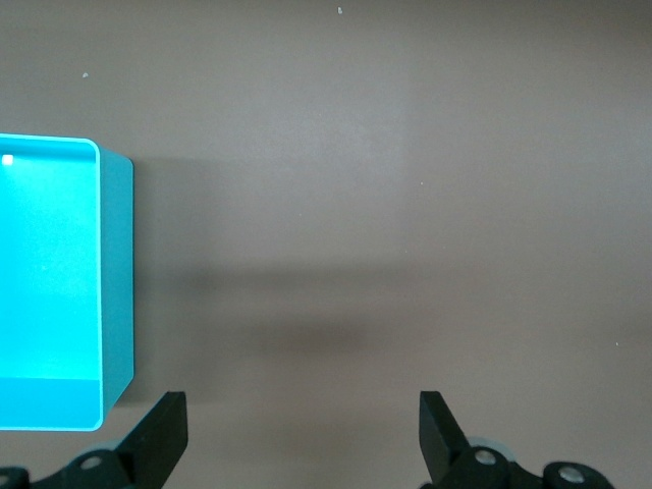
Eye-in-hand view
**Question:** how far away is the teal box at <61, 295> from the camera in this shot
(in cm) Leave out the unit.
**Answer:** 51

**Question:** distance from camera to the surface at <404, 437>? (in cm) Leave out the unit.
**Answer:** 58

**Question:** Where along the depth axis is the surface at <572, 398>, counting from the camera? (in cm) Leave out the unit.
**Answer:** 58

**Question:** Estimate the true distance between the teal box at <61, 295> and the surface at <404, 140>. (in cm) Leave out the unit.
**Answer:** 49

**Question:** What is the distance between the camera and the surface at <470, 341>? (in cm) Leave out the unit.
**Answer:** 56

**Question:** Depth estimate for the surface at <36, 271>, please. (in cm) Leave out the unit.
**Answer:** 51

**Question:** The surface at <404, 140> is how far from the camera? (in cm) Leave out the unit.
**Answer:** 51

